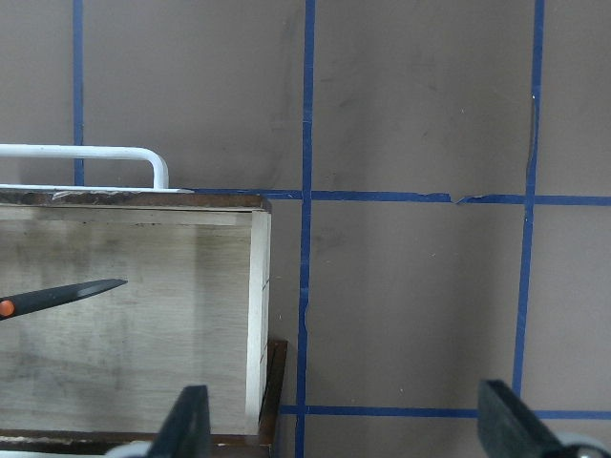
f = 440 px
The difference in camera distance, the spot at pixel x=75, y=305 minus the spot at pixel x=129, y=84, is -115mm.
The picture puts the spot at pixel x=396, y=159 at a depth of 468mm.
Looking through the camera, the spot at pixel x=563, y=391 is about 488mm away.
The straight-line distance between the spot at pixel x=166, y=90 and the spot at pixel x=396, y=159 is 253mm.
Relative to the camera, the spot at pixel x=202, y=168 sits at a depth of 469mm.
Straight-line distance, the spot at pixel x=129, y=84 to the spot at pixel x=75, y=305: 241mm.
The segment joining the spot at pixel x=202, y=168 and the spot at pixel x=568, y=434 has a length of 500mm.
